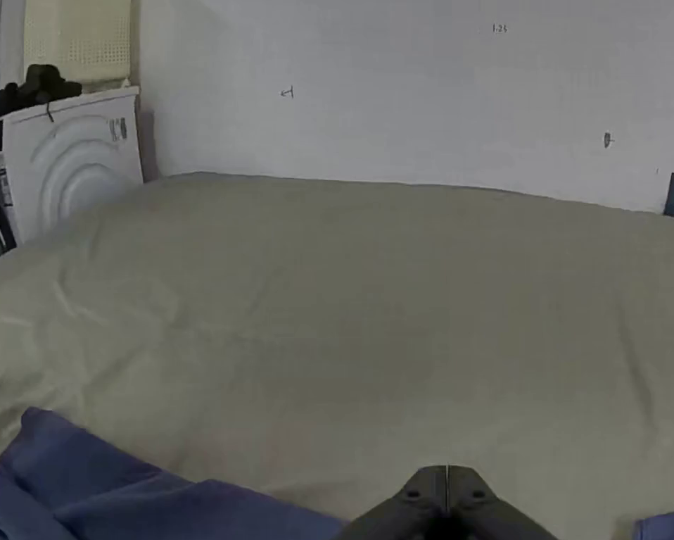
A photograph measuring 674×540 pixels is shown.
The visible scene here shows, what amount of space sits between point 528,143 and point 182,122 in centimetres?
122.7

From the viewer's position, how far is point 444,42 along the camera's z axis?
0.988 metres

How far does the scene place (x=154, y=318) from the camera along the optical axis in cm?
49.2

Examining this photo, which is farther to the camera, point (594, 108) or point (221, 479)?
point (594, 108)

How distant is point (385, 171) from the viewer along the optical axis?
1.203m

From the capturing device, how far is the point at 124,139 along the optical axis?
131.3 cm

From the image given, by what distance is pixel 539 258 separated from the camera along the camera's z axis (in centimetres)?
57.6

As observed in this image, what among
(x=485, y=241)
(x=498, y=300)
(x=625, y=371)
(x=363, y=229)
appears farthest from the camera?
(x=363, y=229)

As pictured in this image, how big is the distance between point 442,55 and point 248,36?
65.4 centimetres

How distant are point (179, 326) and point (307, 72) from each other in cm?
98.2

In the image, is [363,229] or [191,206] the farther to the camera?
[191,206]

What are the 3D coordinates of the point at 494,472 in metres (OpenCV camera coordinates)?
(0.109, 0.150, 0.253)

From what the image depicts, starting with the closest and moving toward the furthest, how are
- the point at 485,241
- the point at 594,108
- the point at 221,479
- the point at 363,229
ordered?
the point at 221,479 → the point at 485,241 → the point at 363,229 → the point at 594,108

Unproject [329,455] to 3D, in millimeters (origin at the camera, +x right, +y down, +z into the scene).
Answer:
(-11, 141, 289)

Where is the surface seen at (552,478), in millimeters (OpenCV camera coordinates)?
(151, 156, 237)

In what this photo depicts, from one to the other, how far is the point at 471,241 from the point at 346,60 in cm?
77.4

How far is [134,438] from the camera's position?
0.316m

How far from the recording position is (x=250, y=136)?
1.342 m

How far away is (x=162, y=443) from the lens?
31.1cm

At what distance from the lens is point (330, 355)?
40.1 centimetres

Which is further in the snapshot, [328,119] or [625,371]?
[328,119]

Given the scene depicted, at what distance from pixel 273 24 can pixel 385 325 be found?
1150 mm

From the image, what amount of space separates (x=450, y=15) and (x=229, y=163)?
88.7 cm
